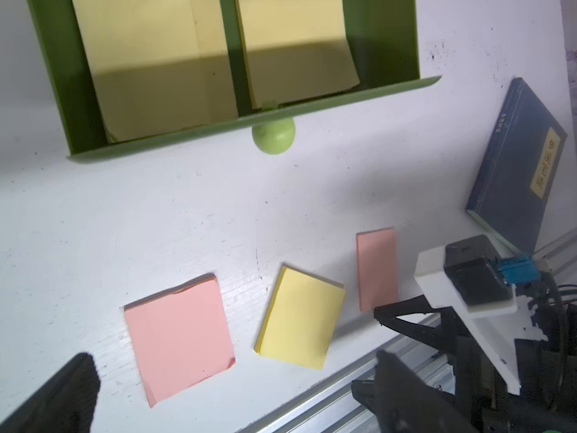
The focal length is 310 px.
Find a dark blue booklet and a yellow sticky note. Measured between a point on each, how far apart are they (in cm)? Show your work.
Dark blue booklet: pixel (527, 142), depth ≈ 41.2 cm
Yellow sticky note: pixel (307, 300), depth ≈ 29.8 cm
Offset in the image plane ≈ 35.7 cm
Depth offset = 41.2 - 29.8 = 11.4 cm
Straight-line distance = sqrt(offset in the image plane^2 + depth offset^2) = sqrt(35.7^2 + 11.4^2) = 37.5 cm
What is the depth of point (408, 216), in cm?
34.9
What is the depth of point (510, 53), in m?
0.409
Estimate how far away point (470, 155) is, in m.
0.385
